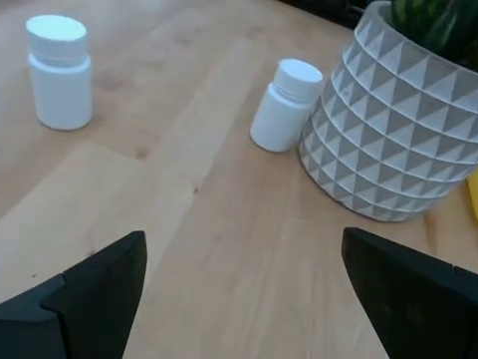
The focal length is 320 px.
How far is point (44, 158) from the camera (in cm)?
22.1
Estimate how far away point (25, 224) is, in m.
0.18
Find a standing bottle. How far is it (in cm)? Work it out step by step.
Pixel: (59, 73)
Endpoints: (30, 73), (91, 70)
Apparent size = sqrt((91 - 30)^2 + (73 - 70)^2) = 61 px
True size ≈ 3.9 cm
Depth = focal length * true size / apparent size = 320 * 3.9 / 61 = 20.5 cm
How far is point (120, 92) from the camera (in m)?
0.29
